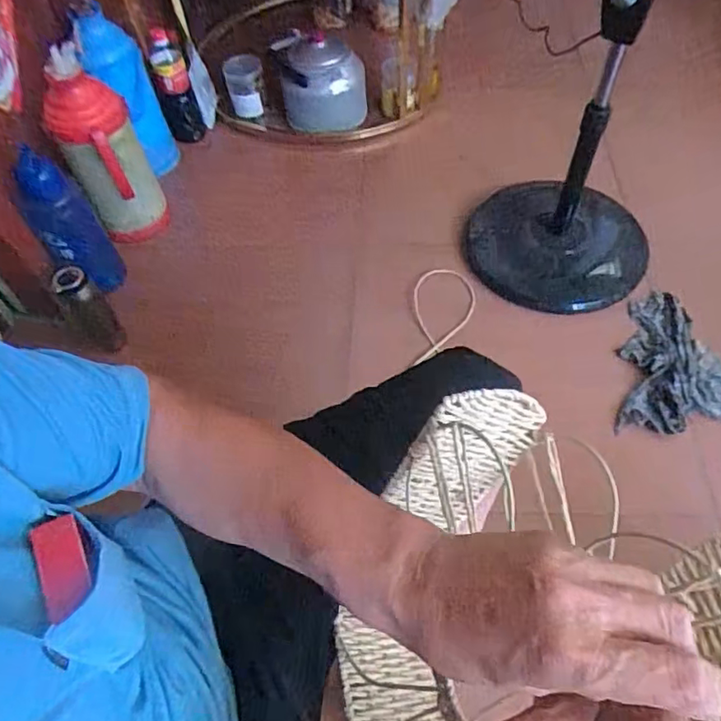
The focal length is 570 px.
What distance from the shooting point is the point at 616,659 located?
0.776 ft

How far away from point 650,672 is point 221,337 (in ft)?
3.929

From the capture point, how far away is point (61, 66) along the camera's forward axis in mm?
985

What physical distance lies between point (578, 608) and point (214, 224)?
116.5 centimetres

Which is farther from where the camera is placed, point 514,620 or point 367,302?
point 367,302

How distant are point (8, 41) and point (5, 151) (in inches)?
9.25

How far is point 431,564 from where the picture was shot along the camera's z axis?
298 millimetres

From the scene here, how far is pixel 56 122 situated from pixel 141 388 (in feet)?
2.809

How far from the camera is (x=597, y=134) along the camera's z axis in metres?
1.015

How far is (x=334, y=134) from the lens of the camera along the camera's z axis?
53.08 inches

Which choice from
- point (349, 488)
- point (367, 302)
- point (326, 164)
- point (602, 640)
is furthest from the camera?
point (326, 164)

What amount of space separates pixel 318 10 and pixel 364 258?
783mm

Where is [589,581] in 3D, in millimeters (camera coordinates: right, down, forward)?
(105, 101, 262)

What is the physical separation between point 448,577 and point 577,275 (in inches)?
43.07

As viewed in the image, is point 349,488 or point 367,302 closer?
point 349,488

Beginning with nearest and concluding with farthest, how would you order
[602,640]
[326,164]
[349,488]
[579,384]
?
[602,640]
[349,488]
[579,384]
[326,164]

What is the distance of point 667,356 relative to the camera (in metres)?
1.027

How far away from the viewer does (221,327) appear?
1328 mm

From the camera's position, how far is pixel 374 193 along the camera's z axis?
135.4cm

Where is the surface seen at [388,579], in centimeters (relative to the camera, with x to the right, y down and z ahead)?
(1.5, 11.6, 30.4)

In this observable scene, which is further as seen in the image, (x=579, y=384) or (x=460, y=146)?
(x=460, y=146)

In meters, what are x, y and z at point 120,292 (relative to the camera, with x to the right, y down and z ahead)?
(-0.542, -0.153, 1.294)

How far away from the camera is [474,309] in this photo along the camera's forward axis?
112.1 cm
